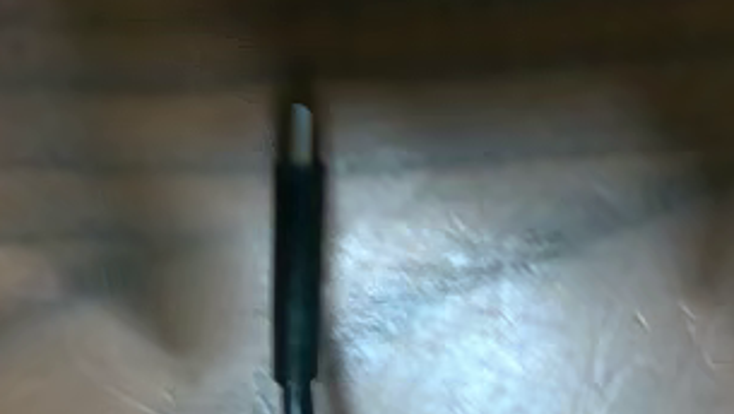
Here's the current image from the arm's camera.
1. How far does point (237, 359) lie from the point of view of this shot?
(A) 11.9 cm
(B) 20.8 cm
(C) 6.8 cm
A
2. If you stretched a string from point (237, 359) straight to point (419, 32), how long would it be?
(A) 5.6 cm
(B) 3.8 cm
A
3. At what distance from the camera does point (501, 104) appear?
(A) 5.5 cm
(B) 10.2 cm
B
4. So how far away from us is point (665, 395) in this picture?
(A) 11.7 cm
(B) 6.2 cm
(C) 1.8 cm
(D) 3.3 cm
A
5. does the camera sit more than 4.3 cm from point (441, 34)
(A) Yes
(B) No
A
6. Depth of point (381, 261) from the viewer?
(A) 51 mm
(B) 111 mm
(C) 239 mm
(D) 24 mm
B
